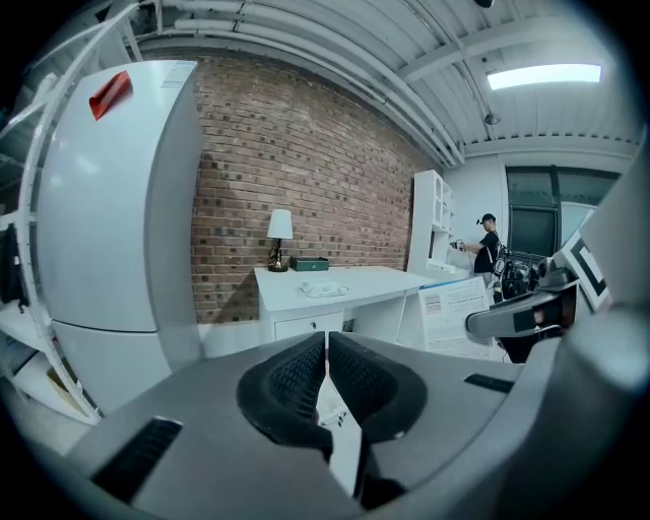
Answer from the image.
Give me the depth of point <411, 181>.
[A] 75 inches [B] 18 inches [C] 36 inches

A

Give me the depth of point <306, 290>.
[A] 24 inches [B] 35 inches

A

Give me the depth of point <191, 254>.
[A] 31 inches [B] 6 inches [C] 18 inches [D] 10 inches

A

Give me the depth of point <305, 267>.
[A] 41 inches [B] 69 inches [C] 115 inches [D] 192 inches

A

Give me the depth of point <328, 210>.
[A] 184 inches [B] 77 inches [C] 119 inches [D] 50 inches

D

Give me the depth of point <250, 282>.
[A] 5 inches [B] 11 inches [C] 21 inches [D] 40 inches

D

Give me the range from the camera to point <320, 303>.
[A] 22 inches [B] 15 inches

A

